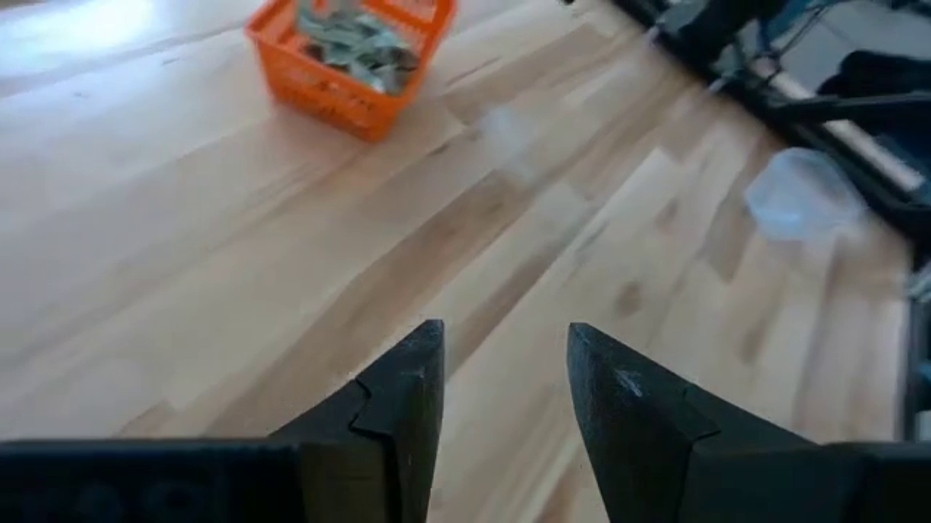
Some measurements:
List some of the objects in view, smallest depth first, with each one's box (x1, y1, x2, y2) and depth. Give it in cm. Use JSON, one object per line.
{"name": "orange plastic basket", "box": [246, 0, 455, 141], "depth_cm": 32.0}
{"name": "clear plastic container", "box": [745, 148, 866, 240], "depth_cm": 46.3}

